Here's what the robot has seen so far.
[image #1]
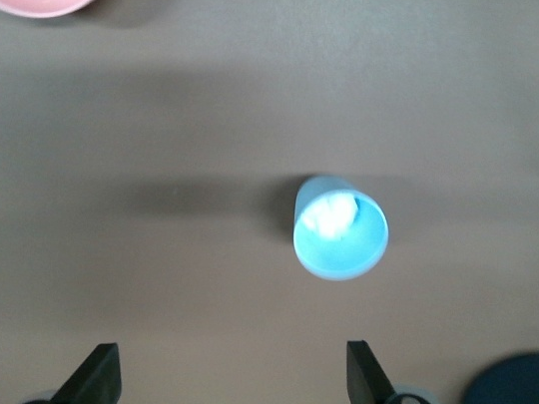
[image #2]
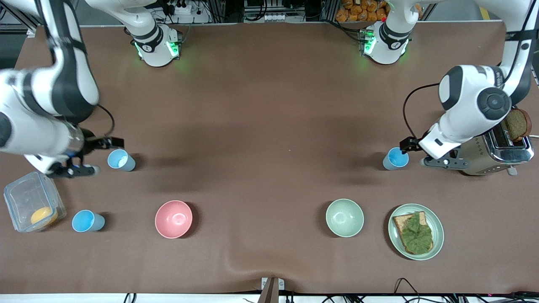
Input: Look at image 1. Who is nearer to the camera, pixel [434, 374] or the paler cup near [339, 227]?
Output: The paler cup near [339, 227], I think.
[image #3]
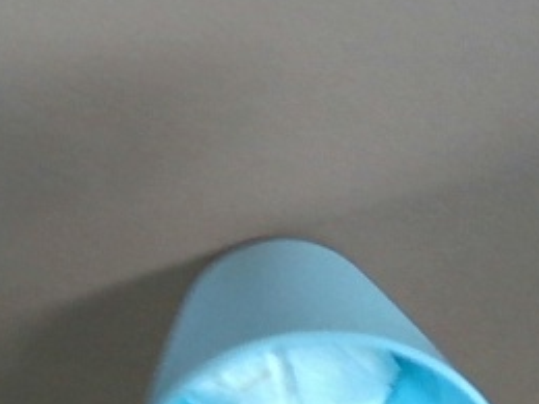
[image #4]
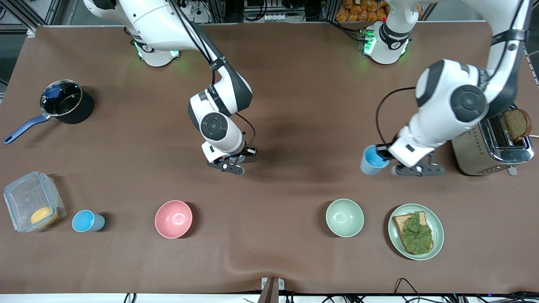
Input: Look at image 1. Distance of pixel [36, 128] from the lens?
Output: Depth: 0.348 meters.
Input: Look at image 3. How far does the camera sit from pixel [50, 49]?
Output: I'd say 0.203 meters.
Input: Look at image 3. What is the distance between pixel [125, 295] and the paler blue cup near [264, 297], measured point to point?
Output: The distance is about 0.061 meters.
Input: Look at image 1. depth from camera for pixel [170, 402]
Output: Roughly 0.476 meters from the viewpoint.
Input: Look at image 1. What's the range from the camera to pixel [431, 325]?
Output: 0.445 meters, roughly.
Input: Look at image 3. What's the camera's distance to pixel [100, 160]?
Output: Its depth is about 0.212 meters.
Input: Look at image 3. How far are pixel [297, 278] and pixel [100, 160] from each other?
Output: 0.064 meters or so.
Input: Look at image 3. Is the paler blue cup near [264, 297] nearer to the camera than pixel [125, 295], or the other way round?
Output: It's the paler blue cup near [264, 297].
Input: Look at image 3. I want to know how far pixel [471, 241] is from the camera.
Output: It's about 0.227 meters away.
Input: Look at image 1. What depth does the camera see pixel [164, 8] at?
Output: Somewhere near 0.317 meters.
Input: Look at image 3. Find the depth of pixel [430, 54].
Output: Estimated at 0.211 meters.
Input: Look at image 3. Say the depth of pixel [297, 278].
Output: Roughly 0.189 meters.
